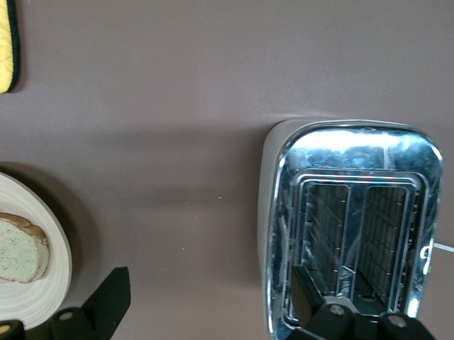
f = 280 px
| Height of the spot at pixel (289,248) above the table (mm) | 179 |
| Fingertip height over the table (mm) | 273 |
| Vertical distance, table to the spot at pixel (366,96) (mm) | 0 |
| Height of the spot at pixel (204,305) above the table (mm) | 0 |
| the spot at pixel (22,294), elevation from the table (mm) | 23 |
